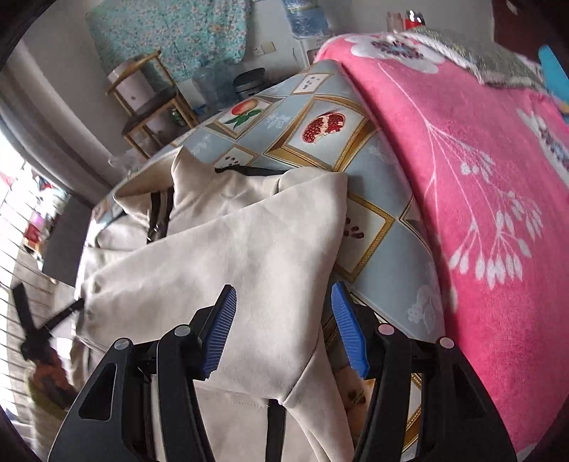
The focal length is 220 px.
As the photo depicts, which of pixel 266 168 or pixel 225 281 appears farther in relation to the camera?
pixel 266 168

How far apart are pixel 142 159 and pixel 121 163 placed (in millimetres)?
164

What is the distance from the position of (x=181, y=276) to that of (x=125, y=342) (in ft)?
0.518

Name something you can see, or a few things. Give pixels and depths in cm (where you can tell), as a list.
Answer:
- jacket (227, 256): 20.2 cm
- pink flowered blanket (479, 178)

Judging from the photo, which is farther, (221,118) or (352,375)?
(221,118)

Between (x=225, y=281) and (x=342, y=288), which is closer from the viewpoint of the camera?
(x=342, y=288)

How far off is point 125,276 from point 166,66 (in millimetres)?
1739

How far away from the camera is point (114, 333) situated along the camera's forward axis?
0.210 metres

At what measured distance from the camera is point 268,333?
164mm

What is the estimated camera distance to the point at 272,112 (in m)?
0.341

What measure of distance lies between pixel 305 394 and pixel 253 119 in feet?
1.309

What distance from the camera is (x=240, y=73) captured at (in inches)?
51.32

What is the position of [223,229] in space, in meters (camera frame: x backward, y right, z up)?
(-0.221, -0.060, 0.008)

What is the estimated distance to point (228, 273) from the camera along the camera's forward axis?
0.641 ft

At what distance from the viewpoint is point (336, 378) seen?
0.140 meters

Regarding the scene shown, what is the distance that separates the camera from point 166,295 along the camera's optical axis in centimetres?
21.2

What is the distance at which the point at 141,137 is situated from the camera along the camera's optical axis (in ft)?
4.146

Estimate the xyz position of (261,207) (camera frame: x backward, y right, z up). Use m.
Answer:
(-0.216, -0.020, 0.030)
